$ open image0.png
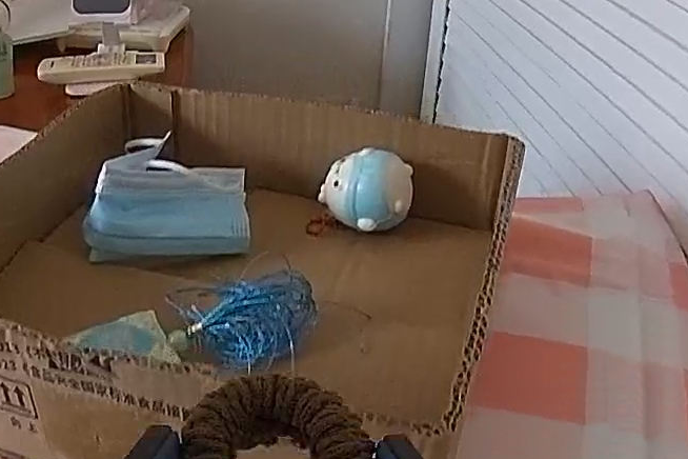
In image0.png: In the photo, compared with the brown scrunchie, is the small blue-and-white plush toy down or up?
up
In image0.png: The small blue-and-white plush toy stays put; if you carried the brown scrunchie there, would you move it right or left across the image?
right
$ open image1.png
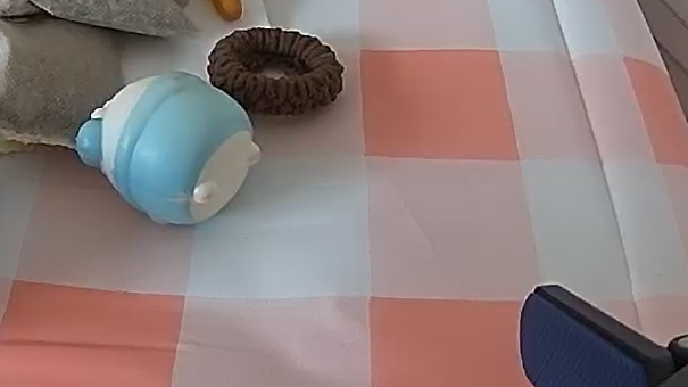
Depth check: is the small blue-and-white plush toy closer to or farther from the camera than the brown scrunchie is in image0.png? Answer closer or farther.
farther
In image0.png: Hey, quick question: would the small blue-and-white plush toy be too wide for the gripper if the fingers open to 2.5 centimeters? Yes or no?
yes
